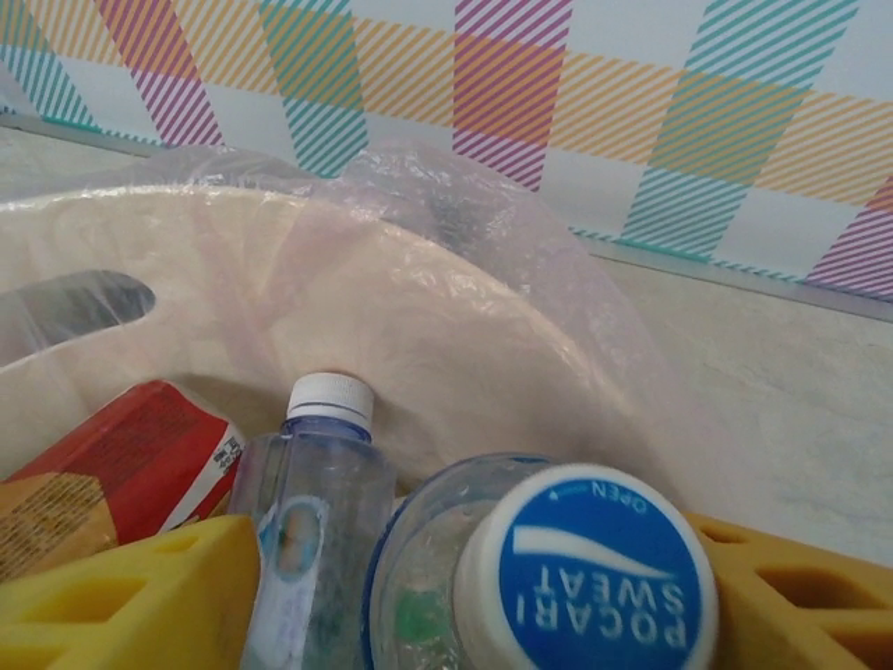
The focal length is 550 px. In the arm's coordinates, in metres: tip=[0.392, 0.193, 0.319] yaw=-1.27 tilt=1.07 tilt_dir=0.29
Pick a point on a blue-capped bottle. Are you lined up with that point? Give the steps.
Blue-capped bottle: at (565, 568)
Going straight down, the gripper lands at: (441, 668)
Error right in the image ≈ 0.013 m
Error up in the image ≈ -0.010 m (measured in the arm's xy plane; from this camera angle, the point appears above the landing spot)
Image right, in the arm's axes = (cos(yaw), sin(yaw)) = (cos(-1.27), sin(-1.27)) = (0.296, -0.955)
Image up, in the arm's axes = (-sin(yaw), cos(yaw)) = (0.955, 0.296)
Move = error right × image right + error up × image up = 0.013 × (0.296, -0.955) + (-0.010) × (0.955, 0.296) = (-0.006, -0.015) m
Goal = tip + move = (0.392, 0.193) + (-0.006, -0.015) = (0.386, 0.178) m
Distance to move = √((-0.006)² + (-0.015)²) = 0.016 m
Lined up (within 0.02 m)? 0.016 < 0.02, so yes
